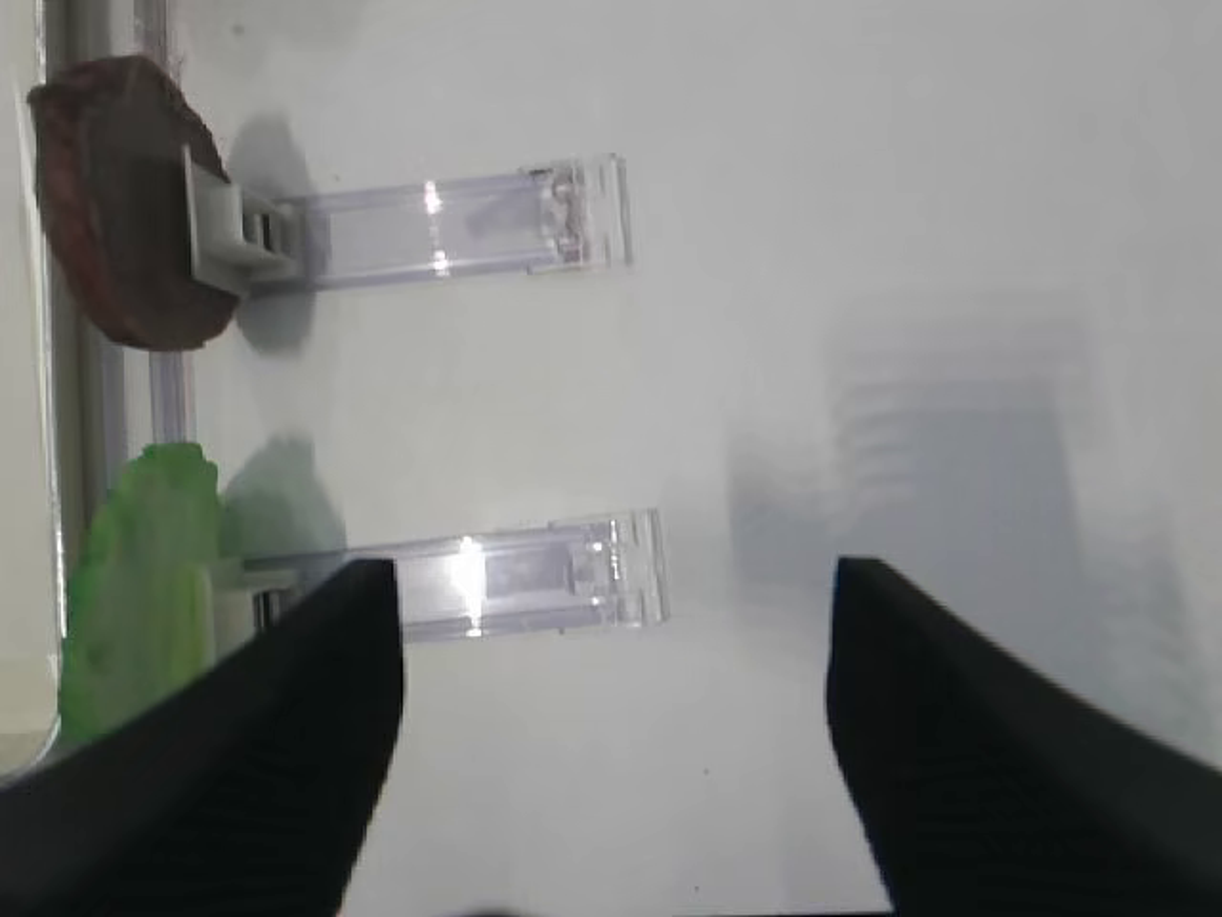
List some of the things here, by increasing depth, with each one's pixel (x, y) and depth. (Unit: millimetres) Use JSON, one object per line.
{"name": "green toy lettuce", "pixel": [140, 627], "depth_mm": 260}
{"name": "brown toy meat patty", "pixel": [111, 134], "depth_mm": 266}
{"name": "white tray", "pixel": [930, 287], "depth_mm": 320}

